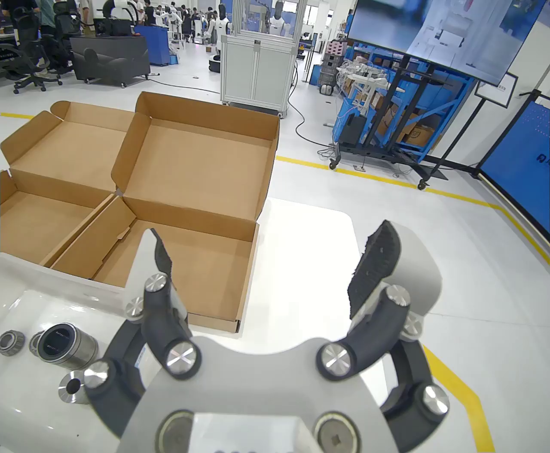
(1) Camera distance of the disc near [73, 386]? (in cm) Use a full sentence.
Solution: The disc near [73, 386] has a depth from the camera of 23.8 cm.
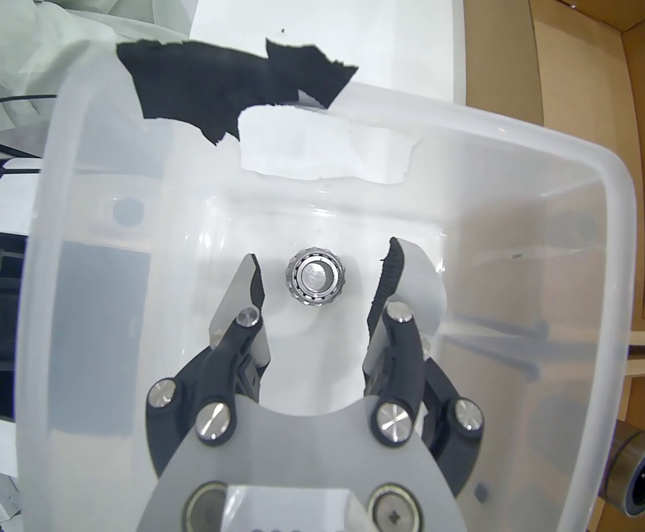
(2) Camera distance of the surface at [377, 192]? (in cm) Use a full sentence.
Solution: The surface at [377, 192] has a depth from the camera of 13.8 cm.
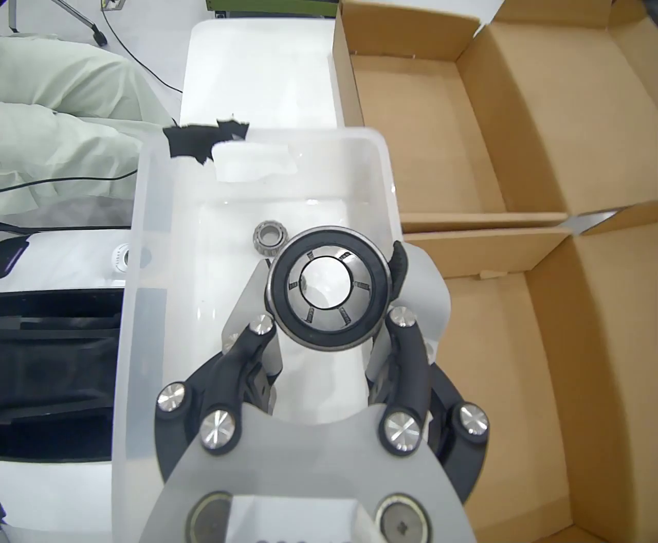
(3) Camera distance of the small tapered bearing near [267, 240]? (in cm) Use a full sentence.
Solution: The small tapered bearing near [267, 240] has a depth from the camera of 26.7 cm.
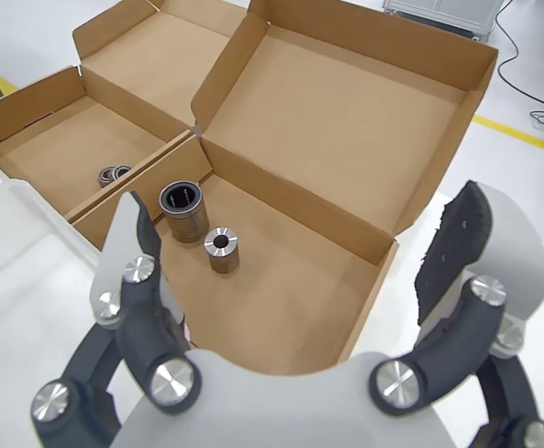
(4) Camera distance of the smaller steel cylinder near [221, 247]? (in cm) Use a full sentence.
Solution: The smaller steel cylinder near [221, 247] has a depth from the camera of 38.5 cm.
